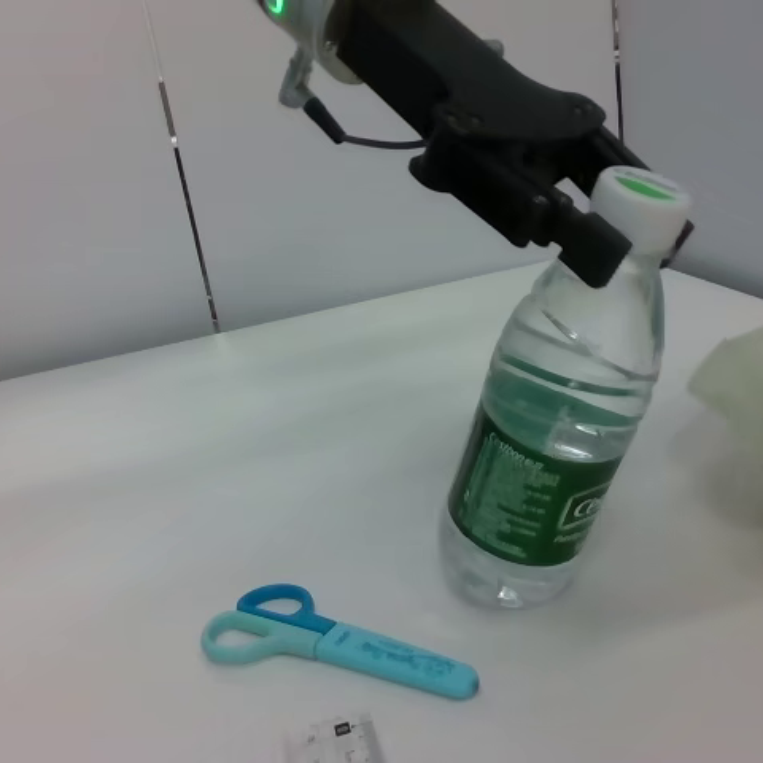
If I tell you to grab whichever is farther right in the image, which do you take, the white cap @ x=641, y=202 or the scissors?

the white cap

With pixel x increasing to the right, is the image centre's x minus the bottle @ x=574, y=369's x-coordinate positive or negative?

negative

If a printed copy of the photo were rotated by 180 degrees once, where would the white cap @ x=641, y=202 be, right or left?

left

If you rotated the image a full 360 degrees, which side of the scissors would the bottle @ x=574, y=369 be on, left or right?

right

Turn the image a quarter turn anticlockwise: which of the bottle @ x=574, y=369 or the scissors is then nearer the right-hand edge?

the scissors

